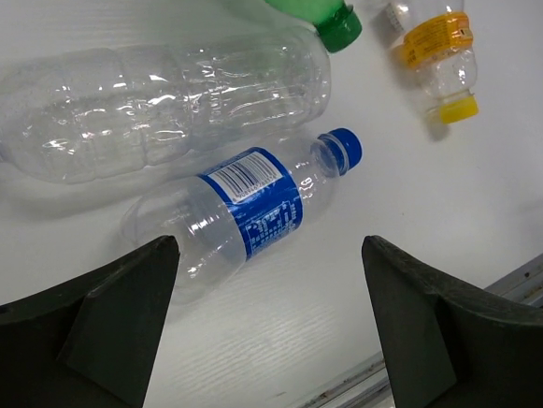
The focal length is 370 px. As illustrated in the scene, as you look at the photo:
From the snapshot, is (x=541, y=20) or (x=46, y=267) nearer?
(x=46, y=267)

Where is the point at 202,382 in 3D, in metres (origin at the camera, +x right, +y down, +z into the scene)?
(-0.042, 0.107, 0.221)

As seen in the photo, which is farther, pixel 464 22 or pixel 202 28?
pixel 464 22

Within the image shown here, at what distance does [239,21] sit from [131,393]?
0.250 m

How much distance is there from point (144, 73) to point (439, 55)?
0.836 feet

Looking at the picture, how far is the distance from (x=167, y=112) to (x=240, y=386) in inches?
6.70

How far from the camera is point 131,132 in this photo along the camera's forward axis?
0.186 meters

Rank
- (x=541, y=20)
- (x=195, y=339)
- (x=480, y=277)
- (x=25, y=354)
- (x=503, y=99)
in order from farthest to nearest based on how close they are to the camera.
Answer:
(x=541, y=20)
(x=503, y=99)
(x=480, y=277)
(x=195, y=339)
(x=25, y=354)

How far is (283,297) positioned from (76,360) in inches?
7.19

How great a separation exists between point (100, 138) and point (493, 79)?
41.8 centimetres

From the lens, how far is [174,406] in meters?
0.212

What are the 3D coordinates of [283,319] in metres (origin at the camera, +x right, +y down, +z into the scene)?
(0.008, 0.079, 0.249)

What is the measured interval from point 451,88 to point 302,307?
238mm

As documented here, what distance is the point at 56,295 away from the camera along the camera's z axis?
87 millimetres

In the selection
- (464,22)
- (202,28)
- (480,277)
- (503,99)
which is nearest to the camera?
(202,28)

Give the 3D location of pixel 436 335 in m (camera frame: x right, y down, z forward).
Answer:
(0.036, 0.029, 0.078)

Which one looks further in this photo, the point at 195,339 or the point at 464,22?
the point at 464,22

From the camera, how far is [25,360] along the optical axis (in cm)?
6.4

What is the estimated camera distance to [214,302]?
9.07 inches

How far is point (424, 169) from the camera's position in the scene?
331 millimetres

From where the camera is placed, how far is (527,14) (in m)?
0.459

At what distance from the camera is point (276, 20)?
28.4cm

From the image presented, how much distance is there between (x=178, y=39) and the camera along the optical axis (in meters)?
0.246
